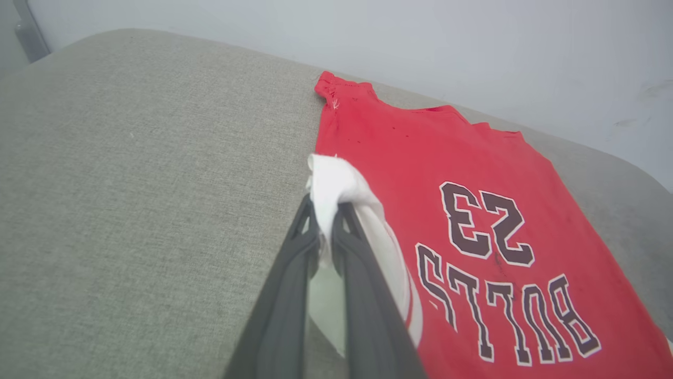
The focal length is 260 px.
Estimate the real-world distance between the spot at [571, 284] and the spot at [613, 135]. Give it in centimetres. 70 centimetres
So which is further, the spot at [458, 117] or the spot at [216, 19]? the spot at [216, 19]
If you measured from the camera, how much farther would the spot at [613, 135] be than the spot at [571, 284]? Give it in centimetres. 42 centimetres
